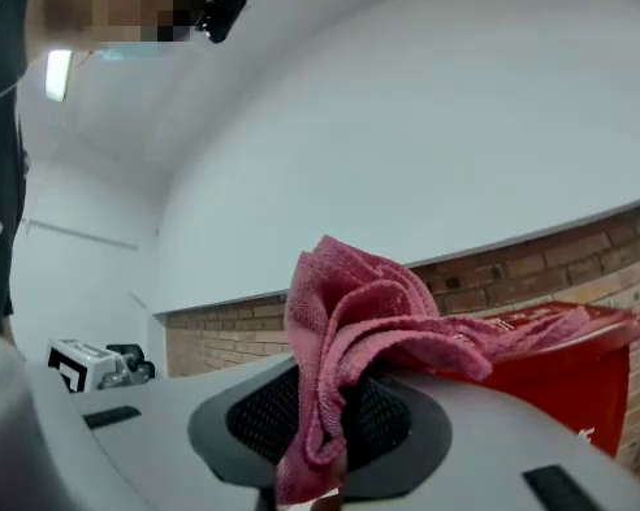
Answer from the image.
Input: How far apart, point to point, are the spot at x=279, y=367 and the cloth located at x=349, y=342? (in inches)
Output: 1.3 inches
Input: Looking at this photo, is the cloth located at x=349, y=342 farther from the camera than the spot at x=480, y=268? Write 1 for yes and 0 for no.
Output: 0
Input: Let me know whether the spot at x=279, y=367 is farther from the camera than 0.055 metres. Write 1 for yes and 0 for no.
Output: 1
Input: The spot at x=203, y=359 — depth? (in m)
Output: 1.100 metres
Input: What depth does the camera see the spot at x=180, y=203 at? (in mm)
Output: 1527 millimetres
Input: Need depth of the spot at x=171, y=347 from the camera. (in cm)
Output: 151.7 centimetres
